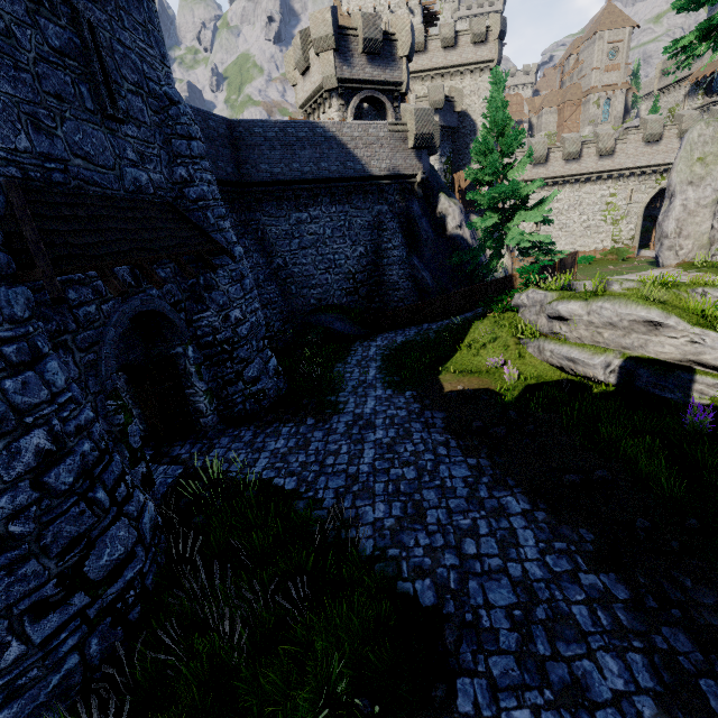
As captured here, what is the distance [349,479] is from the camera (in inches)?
322

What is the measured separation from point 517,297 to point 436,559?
1099 centimetres

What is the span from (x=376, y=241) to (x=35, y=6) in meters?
16.5

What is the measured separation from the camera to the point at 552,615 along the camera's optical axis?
498cm

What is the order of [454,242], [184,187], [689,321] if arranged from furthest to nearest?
[454,242]
[184,187]
[689,321]

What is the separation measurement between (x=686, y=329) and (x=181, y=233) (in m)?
12.6

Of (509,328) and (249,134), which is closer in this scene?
(509,328)

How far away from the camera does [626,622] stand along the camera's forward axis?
4.77 m

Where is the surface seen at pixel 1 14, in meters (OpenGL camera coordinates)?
(-5.58, 5.38, -5.60)

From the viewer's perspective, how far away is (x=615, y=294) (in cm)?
1111

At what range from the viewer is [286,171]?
57.7 feet

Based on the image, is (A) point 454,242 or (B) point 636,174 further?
(B) point 636,174

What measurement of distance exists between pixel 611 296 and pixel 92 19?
13972 millimetres

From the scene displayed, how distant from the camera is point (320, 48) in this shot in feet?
68.2

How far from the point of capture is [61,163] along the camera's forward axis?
645 cm

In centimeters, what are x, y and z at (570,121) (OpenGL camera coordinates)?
(4090, 4589, -6944)

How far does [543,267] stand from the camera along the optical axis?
19406 millimetres

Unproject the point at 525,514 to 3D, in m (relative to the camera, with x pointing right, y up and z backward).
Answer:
(3.07, -2.86, -6.61)

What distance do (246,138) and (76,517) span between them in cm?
1689

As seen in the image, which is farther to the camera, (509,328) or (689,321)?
(509,328)

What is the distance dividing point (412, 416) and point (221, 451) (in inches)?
214

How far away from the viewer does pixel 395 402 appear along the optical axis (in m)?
11.5

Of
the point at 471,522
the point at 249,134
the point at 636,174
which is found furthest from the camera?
the point at 636,174
